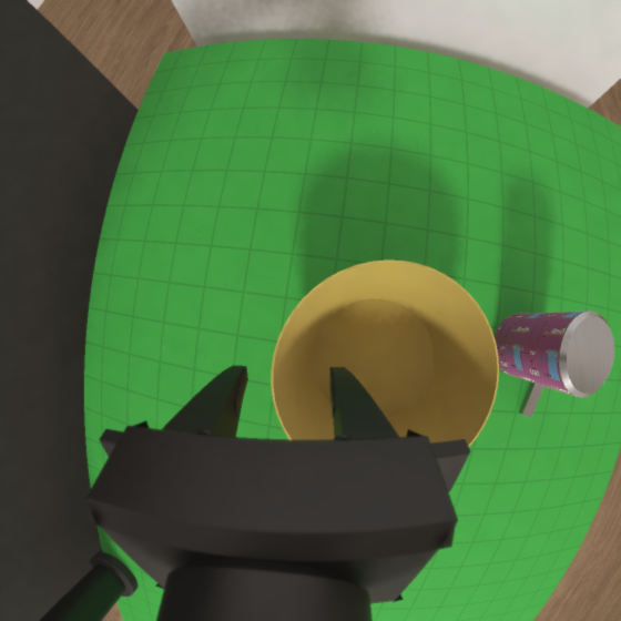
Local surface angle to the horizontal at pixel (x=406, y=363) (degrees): 0
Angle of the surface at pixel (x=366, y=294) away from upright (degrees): 15
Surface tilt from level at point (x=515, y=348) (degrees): 90
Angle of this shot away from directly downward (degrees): 5
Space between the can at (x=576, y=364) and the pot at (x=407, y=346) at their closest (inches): 1.9
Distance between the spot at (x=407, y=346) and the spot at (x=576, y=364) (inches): 6.2
